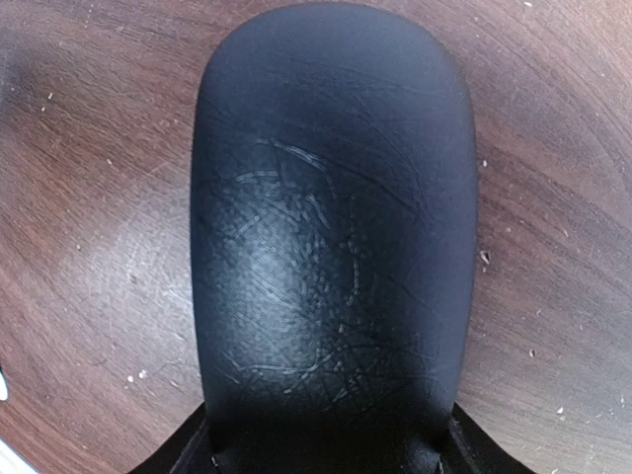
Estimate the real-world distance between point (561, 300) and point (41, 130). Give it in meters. About 0.207 meters.
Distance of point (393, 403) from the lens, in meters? About 0.063 meters.
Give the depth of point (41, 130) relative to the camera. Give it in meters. About 0.093 meters.
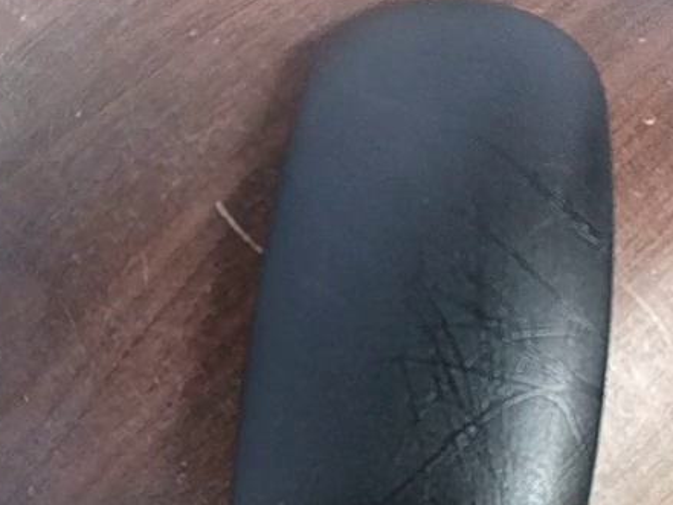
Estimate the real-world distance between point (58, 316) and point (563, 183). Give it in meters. About 0.117 meters.
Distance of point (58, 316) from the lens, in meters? About 0.115 meters.
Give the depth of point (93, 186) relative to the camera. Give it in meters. About 0.119 meters.
